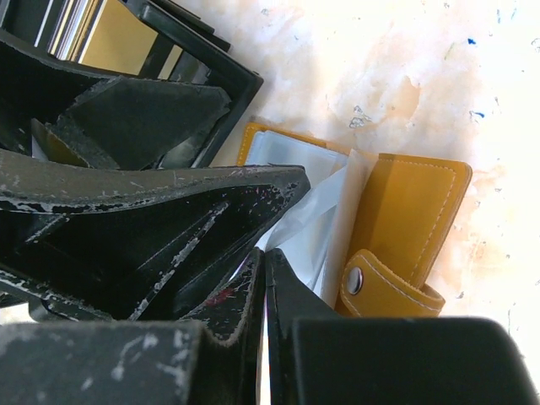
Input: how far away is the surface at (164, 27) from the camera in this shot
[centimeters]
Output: 19.5 centimeters
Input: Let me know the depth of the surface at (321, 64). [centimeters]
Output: 20.7 centimeters
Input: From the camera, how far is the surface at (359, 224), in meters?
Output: 0.158 meters
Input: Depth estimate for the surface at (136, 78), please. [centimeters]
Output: 17.1 centimeters
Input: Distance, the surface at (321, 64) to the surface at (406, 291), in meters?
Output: 0.146 meters
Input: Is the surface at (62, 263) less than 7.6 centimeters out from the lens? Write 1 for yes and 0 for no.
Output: 0
